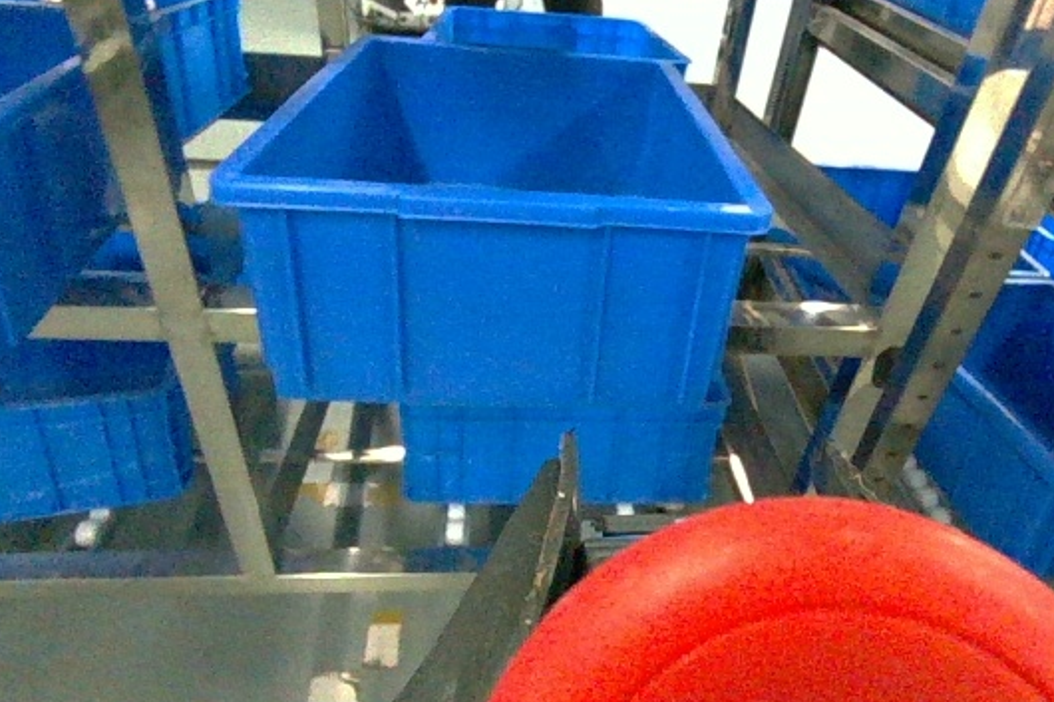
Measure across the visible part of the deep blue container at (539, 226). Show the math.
Physical size: about 32.4 cm
Edge pixels: (241, 214), (750, 236)
Size in the image = sqrt((750 - 241)^2 + (236 - 214)^2) = 509 px
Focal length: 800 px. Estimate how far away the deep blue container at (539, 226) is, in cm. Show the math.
Distance from the camera = focal length * physical size / size in the image = 800 * 32.4 / 509 = 50.9 cm
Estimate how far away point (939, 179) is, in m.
0.70
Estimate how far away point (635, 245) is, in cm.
52.6
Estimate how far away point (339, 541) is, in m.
1.28
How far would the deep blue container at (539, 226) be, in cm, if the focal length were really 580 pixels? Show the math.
Distance from the camera = focal length * physical size / size in the image = 580 * 32.4 / 509 = 36.9 cm
